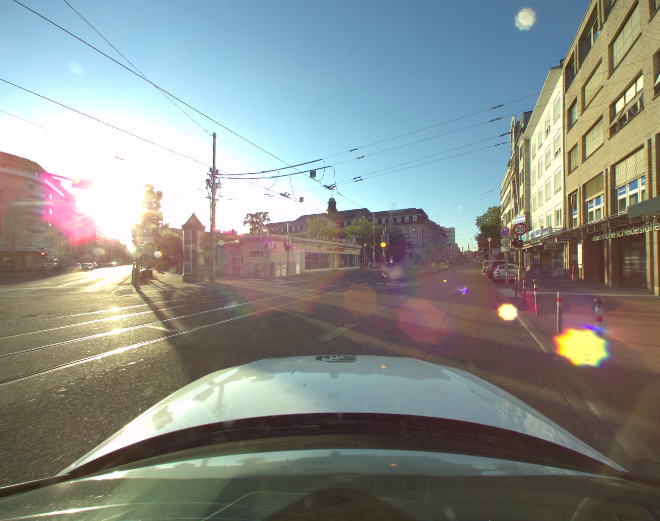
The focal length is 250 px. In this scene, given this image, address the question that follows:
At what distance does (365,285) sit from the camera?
45.7ft

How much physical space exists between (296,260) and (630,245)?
80.0 ft

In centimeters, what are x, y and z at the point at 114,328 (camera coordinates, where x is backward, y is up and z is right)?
(-534, -139, -448)

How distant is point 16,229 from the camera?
4568 centimetres

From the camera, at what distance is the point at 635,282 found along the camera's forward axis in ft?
41.4

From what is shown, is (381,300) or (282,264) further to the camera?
(282,264)

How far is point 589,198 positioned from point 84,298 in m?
27.8

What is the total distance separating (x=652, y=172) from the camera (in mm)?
9867

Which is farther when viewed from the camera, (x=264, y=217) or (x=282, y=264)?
(x=264, y=217)

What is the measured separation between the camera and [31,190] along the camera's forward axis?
47.3 metres

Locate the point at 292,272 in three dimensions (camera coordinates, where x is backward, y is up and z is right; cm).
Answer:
(-2662, -122, -387)

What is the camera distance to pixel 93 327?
18.3ft

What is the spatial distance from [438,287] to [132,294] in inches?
596

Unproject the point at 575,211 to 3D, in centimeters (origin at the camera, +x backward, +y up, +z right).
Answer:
(-1829, 356, 1790)

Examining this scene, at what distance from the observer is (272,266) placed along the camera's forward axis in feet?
79.4

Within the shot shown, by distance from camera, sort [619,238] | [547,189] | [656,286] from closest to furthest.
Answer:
[656,286]
[619,238]
[547,189]

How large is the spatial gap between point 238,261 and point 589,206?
1248 inches

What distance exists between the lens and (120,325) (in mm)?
5763

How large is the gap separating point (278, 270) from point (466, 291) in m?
17.1

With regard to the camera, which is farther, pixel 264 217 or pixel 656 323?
pixel 264 217

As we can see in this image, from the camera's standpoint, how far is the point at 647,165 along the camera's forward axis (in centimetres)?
1022

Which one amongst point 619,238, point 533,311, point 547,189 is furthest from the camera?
point 547,189

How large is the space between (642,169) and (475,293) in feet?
28.1
